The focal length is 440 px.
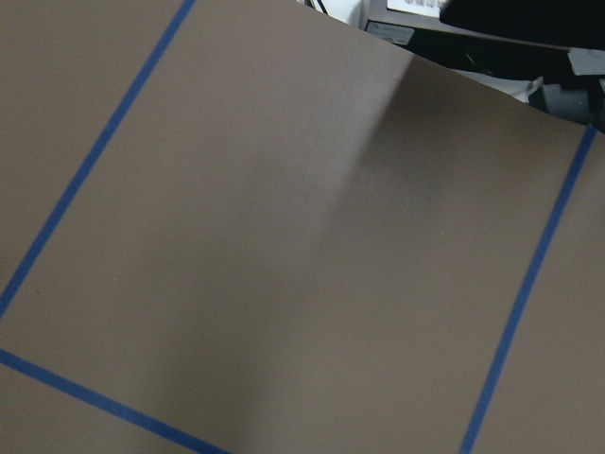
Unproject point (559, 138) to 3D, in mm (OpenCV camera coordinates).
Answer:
(249, -84, 422)

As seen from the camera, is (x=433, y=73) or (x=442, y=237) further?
(x=433, y=73)

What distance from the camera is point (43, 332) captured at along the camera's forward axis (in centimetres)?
35.8

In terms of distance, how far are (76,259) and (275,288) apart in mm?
171

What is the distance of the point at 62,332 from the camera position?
1.177 ft

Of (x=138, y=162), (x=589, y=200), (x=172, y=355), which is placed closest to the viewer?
(x=172, y=355)

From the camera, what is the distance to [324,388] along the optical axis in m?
0.367

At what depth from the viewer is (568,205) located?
0.411 metres

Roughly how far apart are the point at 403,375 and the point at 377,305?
6.3 centimetres

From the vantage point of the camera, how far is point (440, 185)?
15.93 inches

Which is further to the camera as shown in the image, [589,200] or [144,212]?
[589,200]

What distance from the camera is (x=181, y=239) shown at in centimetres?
37.9

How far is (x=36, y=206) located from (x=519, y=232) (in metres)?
0.431

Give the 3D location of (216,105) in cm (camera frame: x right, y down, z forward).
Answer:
(-7.9, -11.0, 40.1)

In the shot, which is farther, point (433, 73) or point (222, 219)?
point (433, 73)

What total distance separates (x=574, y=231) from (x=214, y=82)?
1.193ft

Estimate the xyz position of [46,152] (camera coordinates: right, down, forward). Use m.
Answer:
(-0.225, -0.064, 0.382)

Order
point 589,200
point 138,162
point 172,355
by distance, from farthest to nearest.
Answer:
point 589,200, point 138,162, point 172,355

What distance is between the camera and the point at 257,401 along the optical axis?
1.184 feet

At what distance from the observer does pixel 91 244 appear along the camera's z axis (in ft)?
1.221

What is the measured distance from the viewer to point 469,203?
404mm

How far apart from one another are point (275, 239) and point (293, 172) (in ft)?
0.209

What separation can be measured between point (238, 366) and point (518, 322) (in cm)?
24.9
